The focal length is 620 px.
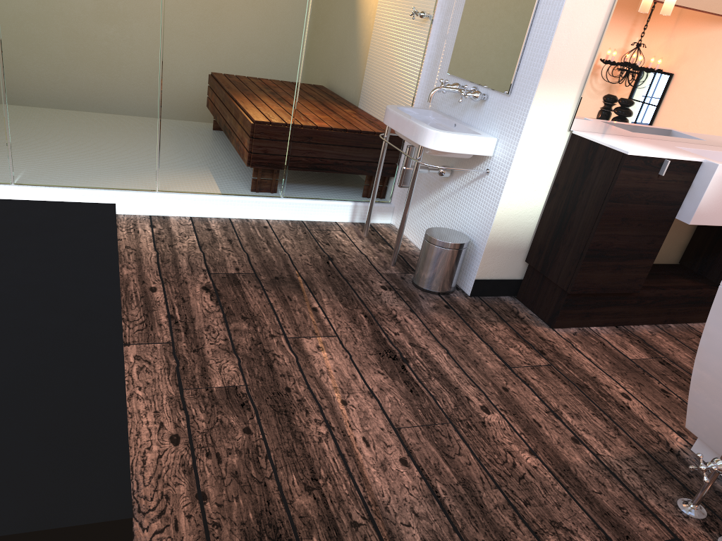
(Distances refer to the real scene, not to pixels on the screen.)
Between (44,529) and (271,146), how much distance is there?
3073mm

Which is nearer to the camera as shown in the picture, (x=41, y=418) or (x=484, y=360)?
(x=41, y=418)

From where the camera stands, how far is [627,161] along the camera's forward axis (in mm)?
2494

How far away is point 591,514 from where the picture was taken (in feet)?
6.03

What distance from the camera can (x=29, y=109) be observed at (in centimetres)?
295

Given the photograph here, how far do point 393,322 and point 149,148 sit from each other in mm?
1597

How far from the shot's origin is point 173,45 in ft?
9.93

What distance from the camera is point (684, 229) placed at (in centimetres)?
336

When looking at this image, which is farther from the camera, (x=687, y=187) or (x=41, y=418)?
(x=687, y=187)

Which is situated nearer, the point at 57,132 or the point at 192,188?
the point at 57,132

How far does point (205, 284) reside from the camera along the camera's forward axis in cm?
274

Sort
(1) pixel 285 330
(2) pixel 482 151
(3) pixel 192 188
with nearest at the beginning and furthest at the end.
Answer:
(1) pixel 285 330, (2) pixel 482 151, (3) pixel 192 188

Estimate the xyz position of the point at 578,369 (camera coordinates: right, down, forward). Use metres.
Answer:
(0.91, 0.31, 2.60)

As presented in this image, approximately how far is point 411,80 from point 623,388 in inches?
79.8

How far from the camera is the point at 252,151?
134 inches

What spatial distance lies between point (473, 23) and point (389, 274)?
1291 millimetres

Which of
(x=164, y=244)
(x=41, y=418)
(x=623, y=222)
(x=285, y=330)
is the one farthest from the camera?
(x=164, y=244)

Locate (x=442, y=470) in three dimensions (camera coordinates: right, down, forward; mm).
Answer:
(248, 533, 1903)

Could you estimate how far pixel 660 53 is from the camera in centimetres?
272

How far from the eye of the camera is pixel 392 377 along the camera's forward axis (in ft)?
7.59

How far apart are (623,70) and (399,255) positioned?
4.60ft

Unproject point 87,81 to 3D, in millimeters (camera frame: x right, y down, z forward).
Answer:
(-1305, -1021, 2976)

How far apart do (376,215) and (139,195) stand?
138 cm
